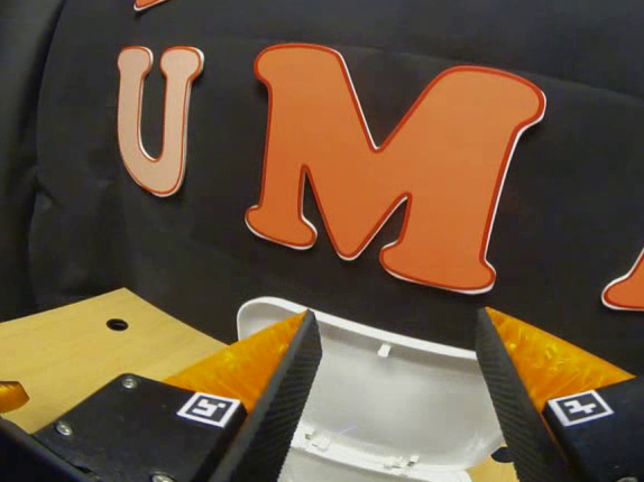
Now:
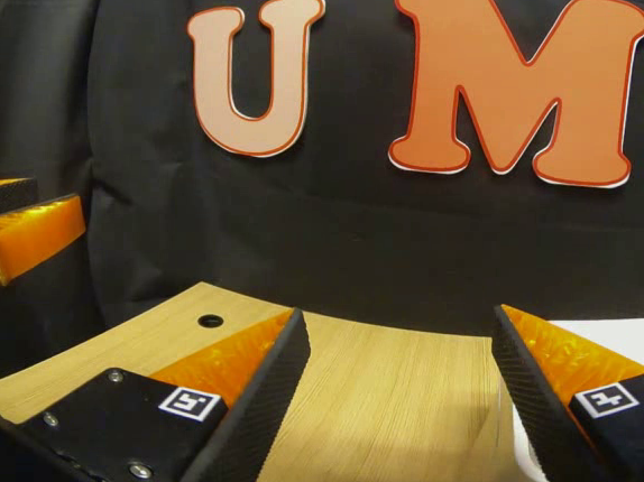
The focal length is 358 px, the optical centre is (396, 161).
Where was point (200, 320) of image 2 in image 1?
[108, 322]
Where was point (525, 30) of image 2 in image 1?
[380, 110]
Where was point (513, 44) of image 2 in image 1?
[363, 125]
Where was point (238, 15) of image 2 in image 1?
[148, 57]
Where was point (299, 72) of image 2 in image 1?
[180, 125]
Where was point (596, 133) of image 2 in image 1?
[454, 235]
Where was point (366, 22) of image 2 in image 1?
[237, 82]
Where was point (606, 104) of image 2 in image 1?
[468, 203]
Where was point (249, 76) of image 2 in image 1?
[152, 118]
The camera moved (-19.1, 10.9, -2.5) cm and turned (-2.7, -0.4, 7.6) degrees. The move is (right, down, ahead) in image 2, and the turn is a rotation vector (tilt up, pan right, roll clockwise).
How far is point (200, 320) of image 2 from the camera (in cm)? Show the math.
In image 1: (108, 322)
Lens distortion: too large to triangulate
Depth by eye ~ 58.0 cm
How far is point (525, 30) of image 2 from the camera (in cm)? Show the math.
In image 1: (380, 110)
Lens distortion: too large to triangulate
Depth by eye ~ 41.3 cm
